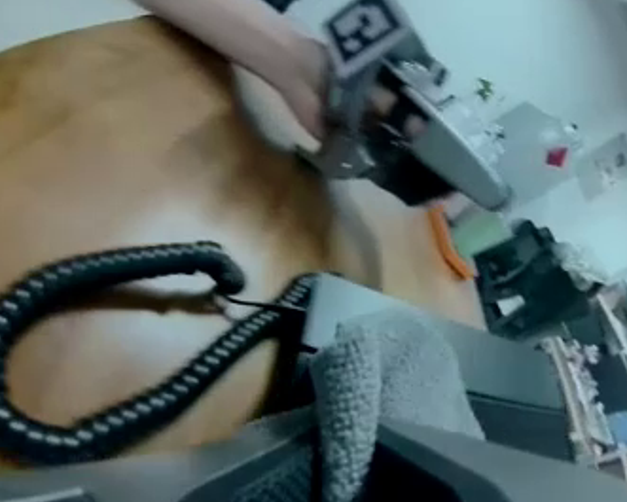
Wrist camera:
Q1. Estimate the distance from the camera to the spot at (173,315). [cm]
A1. 11.5 centimetres

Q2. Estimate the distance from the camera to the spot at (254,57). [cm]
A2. 22.2 centimetres

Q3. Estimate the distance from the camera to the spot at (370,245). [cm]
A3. 27.1 centimetres

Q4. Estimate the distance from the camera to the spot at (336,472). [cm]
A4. 7.4 centimetres

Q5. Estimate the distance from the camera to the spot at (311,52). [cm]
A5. 21.4 centimetres

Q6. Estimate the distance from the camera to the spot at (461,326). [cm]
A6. 15.2 centimetres

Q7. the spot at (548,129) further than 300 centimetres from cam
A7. no

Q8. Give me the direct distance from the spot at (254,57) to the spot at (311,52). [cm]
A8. 4.9 centimetres

